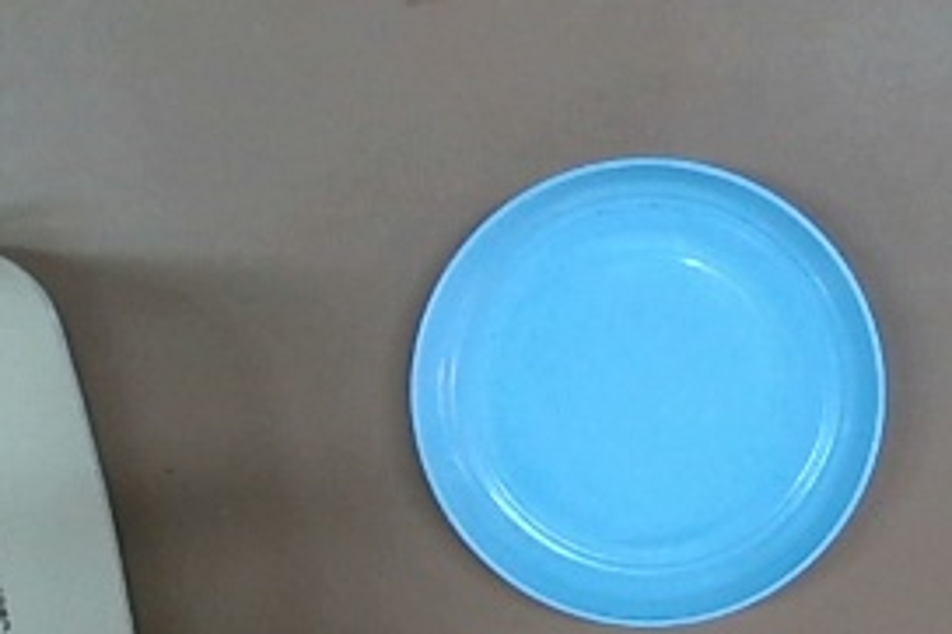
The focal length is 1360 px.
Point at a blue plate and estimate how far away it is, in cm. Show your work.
Location: (649, 376)
Edges: (483, 227), (814, 559)
Size in the image = √((814 - 483)² + (559 - 227)²) = 469 px
Actual size ≈ 20.0 cm
Distance = focal length × actual size / size in the image = 1360 × 20.0 / 469 = 58.0 cm
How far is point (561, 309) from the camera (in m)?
0.579
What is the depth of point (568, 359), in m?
0.583
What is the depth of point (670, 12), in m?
0.568
